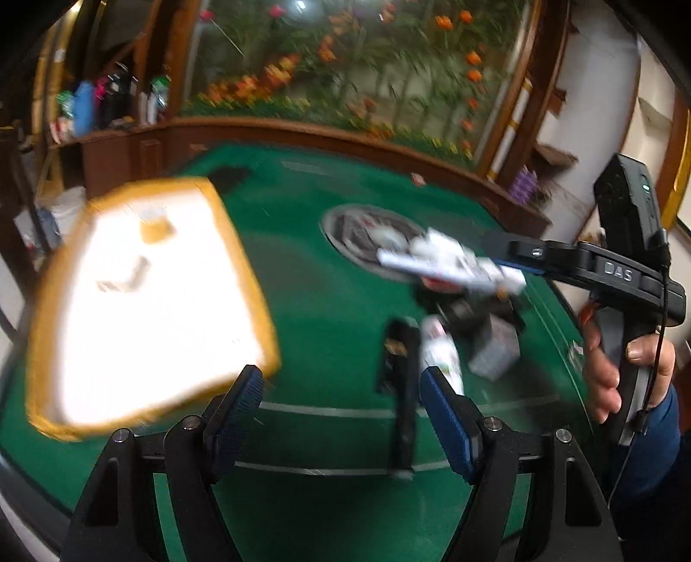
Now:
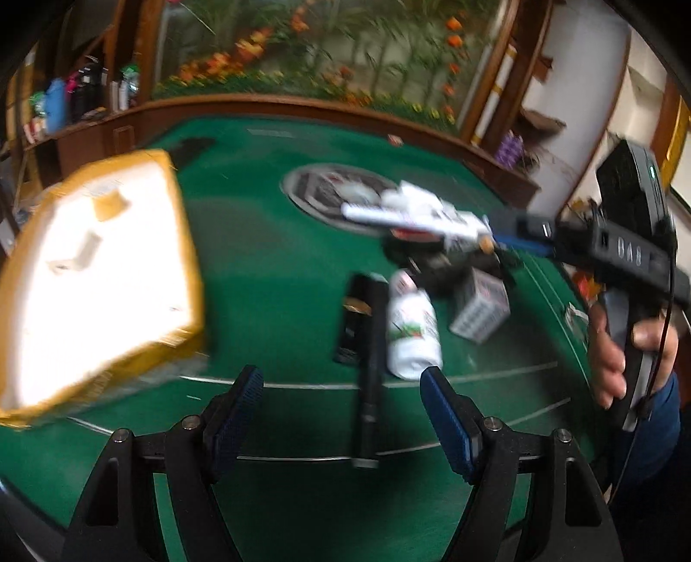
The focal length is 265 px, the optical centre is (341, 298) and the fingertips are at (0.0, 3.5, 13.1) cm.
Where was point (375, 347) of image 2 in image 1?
[409, 381]
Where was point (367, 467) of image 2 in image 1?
[403, 479]
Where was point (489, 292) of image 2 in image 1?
[503, 335]
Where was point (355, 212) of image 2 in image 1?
[390, 260]
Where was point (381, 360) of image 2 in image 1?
[414, 392]
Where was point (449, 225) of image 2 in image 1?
[470, 274]
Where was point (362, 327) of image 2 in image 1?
[398, 364]
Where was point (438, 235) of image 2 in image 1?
[461, 285]
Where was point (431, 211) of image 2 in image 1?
[455, 260]
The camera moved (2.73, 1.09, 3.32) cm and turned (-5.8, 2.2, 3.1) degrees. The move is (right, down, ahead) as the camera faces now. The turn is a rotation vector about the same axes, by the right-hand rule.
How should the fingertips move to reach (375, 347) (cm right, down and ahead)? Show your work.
Match in image 1: (409, 381)
Lens distortion: too large to triangulate
Depth by eye ≈ 16.8 cm
Right of the camera = (x − centre x) × depth / focal length = (375 − 341) × 16.8 / 265 = 2.2 cm
Down from the camera = (y − centre y) × depth / focal length = (347 − 298) × 16.8 / 265 = 3.1 cm
Offset = (right, down, depth) − fingertips = (2.2, 3.1, 16.8) − (0.0, 3.5, 13.1) = (2.2, -0.4, 3.7) cm
Between the fingers? no
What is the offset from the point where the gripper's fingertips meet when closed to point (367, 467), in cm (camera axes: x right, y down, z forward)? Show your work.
Match in image 1: (403, 479)
Lens distortion: too large to triangulate
Depth by eye ≈ 12.8 cm
Right of the camera ≈ 1.5 cm
Down from the camera ≈ 9.6 cm
Offset = (right, down, depth) − fingertips = (1.5, 9.6, 12.8) − (0.0, 3.5, 13.1) = (1.5, 6.1, -0.3) cm
Between the fingers? no
